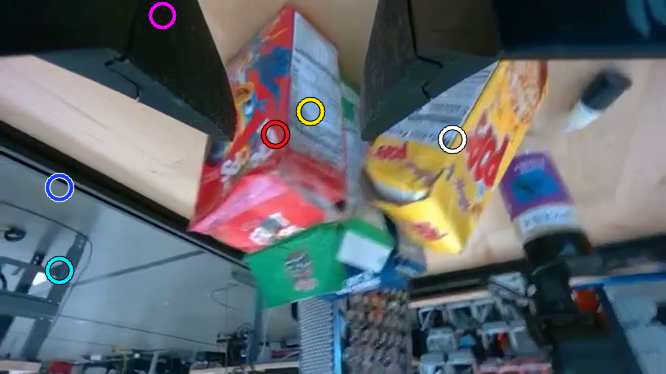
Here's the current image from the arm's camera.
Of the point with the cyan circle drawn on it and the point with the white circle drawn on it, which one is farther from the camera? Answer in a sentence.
Of the two, the point with the white circle drawn on it and the point with the cyan circle drawn on it, the farther is the point with the cyan circle drawn on it.
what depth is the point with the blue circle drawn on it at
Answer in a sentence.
Measured from the camera, the point with the blue circle drawn on it is 185.2 cm away.
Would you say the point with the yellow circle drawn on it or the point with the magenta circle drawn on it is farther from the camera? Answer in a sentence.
Of the point with the yellow circle drawn on it and the point with the magenta circle drawn on it, the one sitting further away is the point with the yellow circle drawn on it.
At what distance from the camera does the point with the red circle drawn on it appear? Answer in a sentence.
The point with the red circle drawn on it has a depth from the camera of 14.0 cm.
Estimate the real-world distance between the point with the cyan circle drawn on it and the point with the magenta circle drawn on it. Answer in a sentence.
As the crow flies, the point with the cyan circle drawn on it to the point with the magenta circle drawn on it is 285.1 cm.
